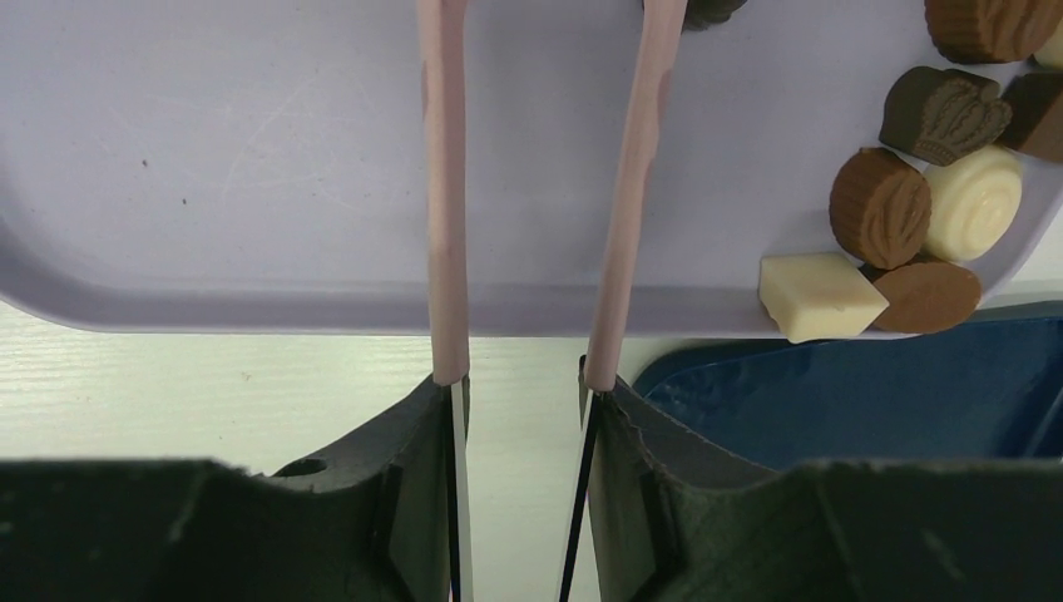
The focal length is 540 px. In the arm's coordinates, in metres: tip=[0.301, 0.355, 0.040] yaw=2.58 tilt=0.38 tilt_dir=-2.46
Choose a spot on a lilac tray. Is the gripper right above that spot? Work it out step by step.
Lilac tray: at (212, 147)
Spot straight below the gripper: (514, 320)
Error right in the image ≈ -0.077 m
Error up in the image ≈ 0.054 m
Image right, in the arm's axes = (cos(yaw), sin(yaw)) = (cos(2.58), sin(2.58)) = (-0.846, 0.533)
Image up, in the arm's axes = (-sin(yaw), cos(yaw)) = (-0.533, -0.846)
Move = error right × image right + error up × image up = -0.077 × (-0.846, 0.533) + 0.054 × (-0.533, -0.846) = (0.036, -0.087) m
Goal = tip + move = (0.301, 0.355) + (0.036, -0.087) = (0.337, 0.268) m
Distance to move = √(0.036² + (-0.087)²) = 0.094 m
Lined up (within 0.02 m)? 0.094 ≥ 0.02, so no
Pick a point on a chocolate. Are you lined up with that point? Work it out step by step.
Chocolate: at (947, 119)
Spot straight below the gripper: (514, 320)
Error right in the image ≈ 0.112 m
Error up in the image ≈ 0.060 m
Image right, in the arm's axes = (cos(yaw), sin(yaw)) = (cos(2.58), sin(2.58)) = (-0.846, 0.533)
Image up, in the arm's axes = (-sin(yaw), cos(yaw)) = (-0.533, -0.846)
Move = error right × image right + error up × image up = 0.112 × (-0.846, 0.533) + 0.060 × (-0.533, -0.846) = (-0.127, 0.009) m
Goal = tip + move = (0.301, 0.355) + (-0.127, 0.009) = (0.174, 0.364) m
Distance to move = √((-0.127)² + 0.009²) = 0.127 m
Lined up (within 0.02 m)? 0.127 ≥ 0.02, so no
